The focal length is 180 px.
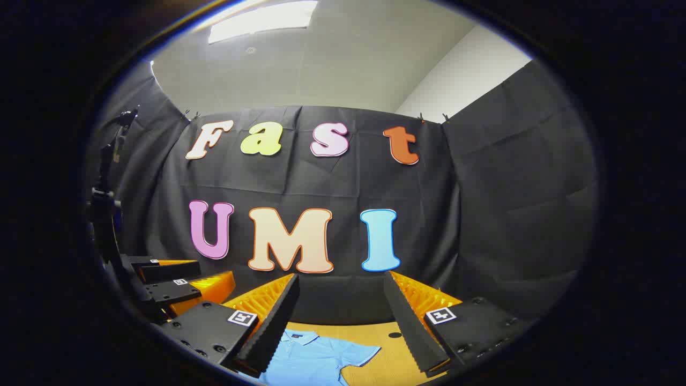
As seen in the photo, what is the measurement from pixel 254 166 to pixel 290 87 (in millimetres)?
1829

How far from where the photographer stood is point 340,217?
2.297 ft

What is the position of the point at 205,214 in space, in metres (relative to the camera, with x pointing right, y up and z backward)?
(-0.613, -0.087, -0.574)

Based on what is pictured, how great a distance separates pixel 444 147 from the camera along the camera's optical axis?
0.999m

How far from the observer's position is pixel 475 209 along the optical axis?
716mm

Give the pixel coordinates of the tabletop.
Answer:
(386, 351)

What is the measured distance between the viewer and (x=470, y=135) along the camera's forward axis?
814 millimetres

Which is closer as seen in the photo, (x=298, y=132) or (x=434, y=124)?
(x=298, y=132)

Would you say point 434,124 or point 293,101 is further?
point 293,101

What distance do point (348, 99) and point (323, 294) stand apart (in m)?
2.515

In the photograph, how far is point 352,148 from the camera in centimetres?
85.7

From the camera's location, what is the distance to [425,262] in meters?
0.691

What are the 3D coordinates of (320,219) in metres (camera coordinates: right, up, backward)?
(-0.091, -0.101, -0.681)

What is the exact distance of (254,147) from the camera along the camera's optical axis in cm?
76.4

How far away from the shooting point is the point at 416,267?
66.8cm

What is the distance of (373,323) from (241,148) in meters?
1.162

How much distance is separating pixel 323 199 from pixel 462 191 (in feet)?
2.624

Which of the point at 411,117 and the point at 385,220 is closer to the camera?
the point at 385,220
